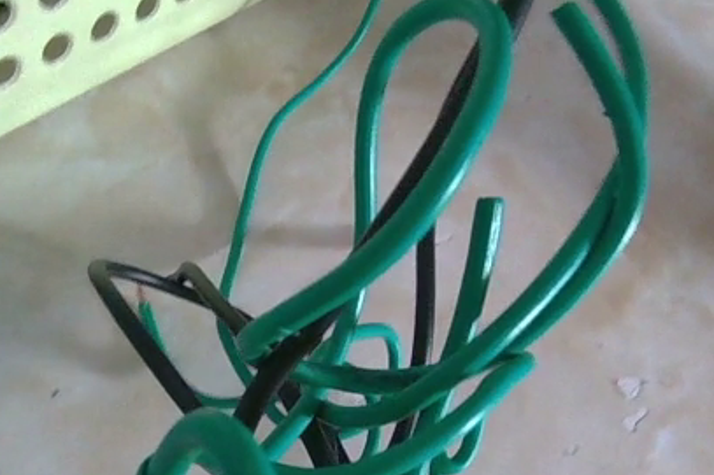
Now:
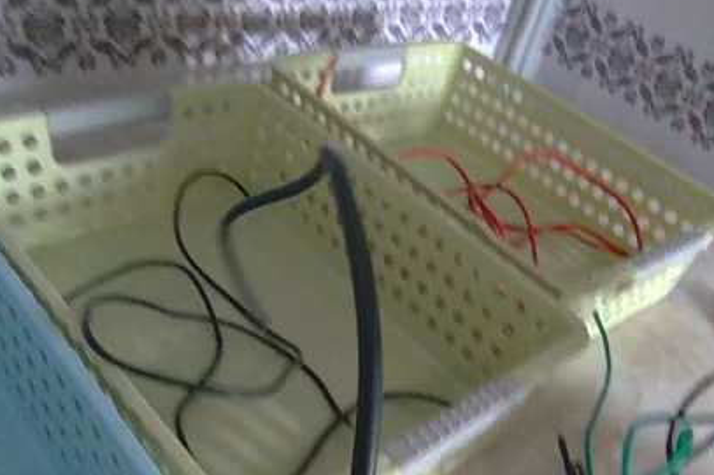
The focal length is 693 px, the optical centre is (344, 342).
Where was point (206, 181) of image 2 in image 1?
out of view
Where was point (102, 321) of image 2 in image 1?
out of view
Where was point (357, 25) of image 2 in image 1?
out of view
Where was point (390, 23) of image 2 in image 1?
out of view
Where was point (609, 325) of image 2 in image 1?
out of view
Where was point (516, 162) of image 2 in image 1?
out of view
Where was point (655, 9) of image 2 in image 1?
out of view
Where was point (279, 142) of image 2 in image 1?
out of view
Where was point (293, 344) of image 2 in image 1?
out of view
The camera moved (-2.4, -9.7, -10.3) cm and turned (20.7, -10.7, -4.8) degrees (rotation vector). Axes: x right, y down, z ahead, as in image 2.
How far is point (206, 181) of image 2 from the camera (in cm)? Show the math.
Same point in image 1: out of view, so can't triangulate
Depth by eye ≈ 48.4 cm
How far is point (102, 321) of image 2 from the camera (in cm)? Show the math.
Same point in image 1: out of view, so can't triangulate
Depth by eye ≈ 38.7 cm
